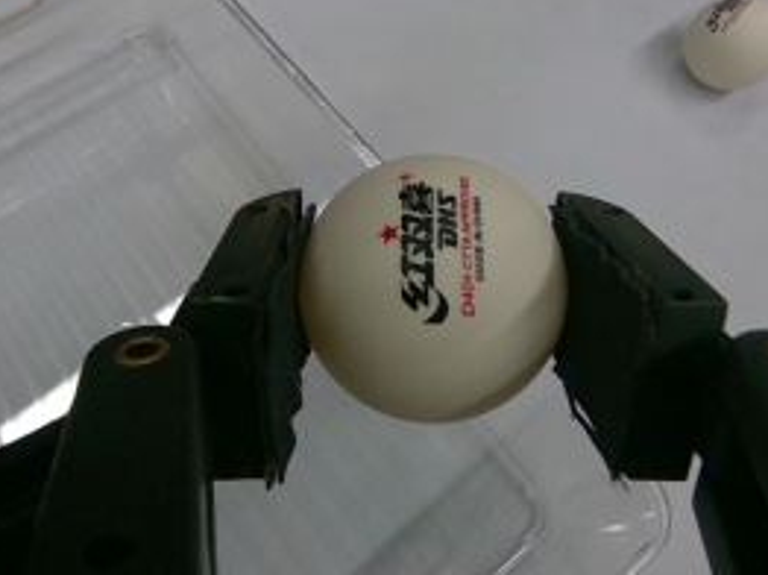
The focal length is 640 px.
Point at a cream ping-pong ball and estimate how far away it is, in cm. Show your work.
Position in the image: (432, 265)
Opposite edges: (300, 288), (567, 288)
Span in pixels = 567 − 300 = 267 px
Actual span ≈ 3.3 cm
Depth = focal length × actual span / span in pixels = 640 × 3.3 / 267 = 7.9 cm
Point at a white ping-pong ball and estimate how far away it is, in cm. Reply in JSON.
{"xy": [737, 36], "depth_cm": 25.4}
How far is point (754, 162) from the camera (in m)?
0.27
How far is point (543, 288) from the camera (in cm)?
7.7
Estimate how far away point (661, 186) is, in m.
0.26
